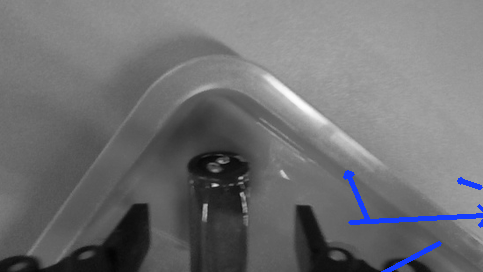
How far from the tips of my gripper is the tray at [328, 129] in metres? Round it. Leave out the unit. 0.07
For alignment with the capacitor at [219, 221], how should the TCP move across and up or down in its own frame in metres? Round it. 0.00 left; 0.01 up
